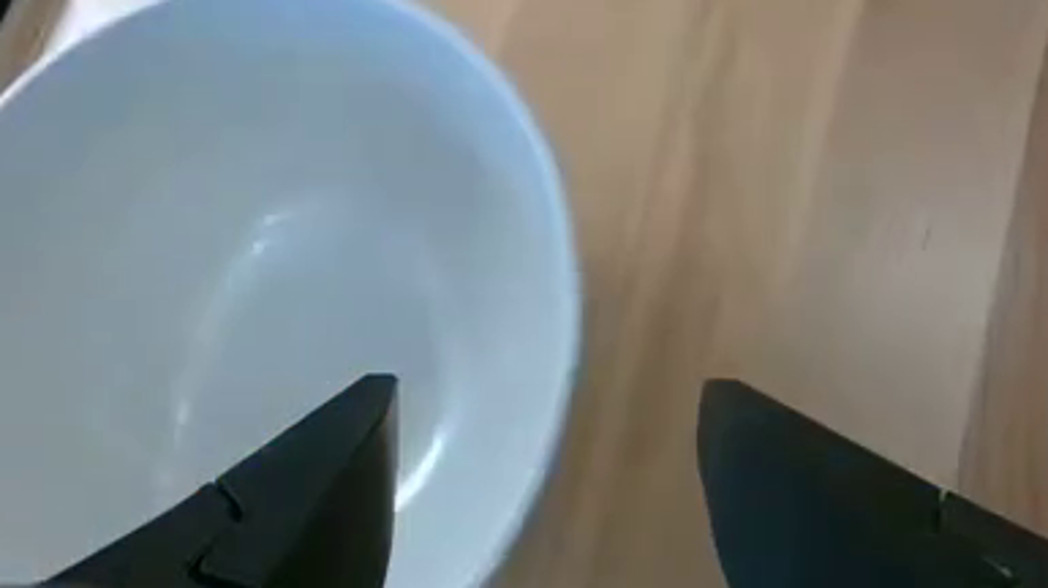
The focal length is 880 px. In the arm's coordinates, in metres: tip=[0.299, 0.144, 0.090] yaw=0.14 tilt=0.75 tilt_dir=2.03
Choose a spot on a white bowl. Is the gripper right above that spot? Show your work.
White bowl: at (240, 219)
Where the gripper would land: (654, 502)
Error right in the picture ≈ -0.105 m
Error up in the picture ≈ 0.075 m
Picture right, in the arm's axes = (cos(yaw), sin(yaw)) = (cos(0.14), sin(0.14)) = (0.990, 0.140)
Picture up, in the arm's axes = (-sin(yaw), cos(yaw)) = (-0.140, 0.990)
Move = error right × picture right + error up × picture up = -0.105 × (0.990, 0.140) + 0.075 × (-0.140, 0.990) = (-0.114, 0.060) m
Goal = tip + move = (0.299, 0.144) + (-0.114, 0.060) = (0.185, 0.204) m
Distance to move = √((-0.114)² + 0.060²) = 0.129 m
Lined up (within 0.02 m)? 0.129 ≥ 0.02, so no
